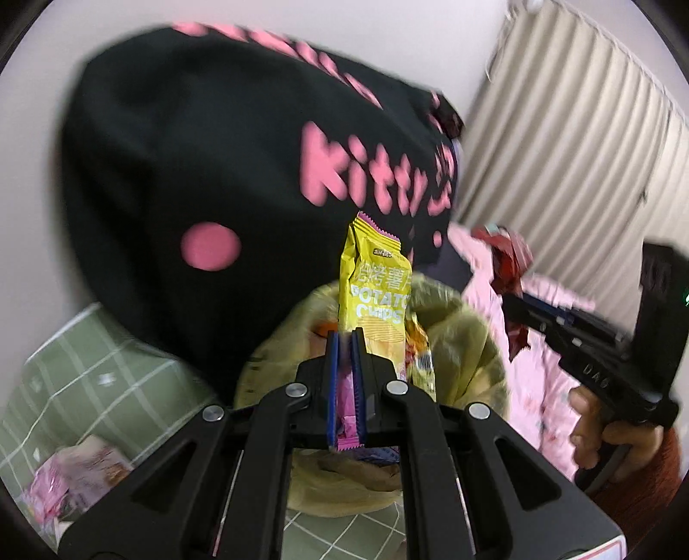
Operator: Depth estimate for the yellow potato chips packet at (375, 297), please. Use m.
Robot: 0.145 metres
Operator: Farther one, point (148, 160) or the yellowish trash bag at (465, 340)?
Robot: The yellowish trash bag at (465, 340)
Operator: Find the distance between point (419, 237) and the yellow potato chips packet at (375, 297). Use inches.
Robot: 23.1 inches
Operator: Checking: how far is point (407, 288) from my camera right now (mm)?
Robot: 157 millimetres
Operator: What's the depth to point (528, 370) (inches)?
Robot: 30.3 inches
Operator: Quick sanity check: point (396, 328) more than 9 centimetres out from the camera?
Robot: Yes
